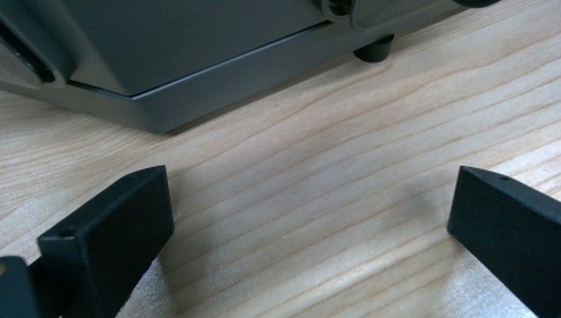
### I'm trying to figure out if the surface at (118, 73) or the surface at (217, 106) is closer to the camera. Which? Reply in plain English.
Comparing the surface at (118, 73) and the surface at (217, 106), the smaller distance from the camera belongs to the surface at (118, 73).

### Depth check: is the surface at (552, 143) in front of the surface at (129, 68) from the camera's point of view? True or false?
False

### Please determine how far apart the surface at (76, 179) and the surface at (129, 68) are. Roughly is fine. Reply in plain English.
Measured in 3D, the distance from the surface at (76, 179) to the surface at (129, 68) is 73 mm.

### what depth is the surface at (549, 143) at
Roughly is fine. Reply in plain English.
The distance between the lens and the surface at (549, 143) is 146 mm.

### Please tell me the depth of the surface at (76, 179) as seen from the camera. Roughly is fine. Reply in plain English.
The z-distance from the camera to the surface at (76, 179) is 140 mm.

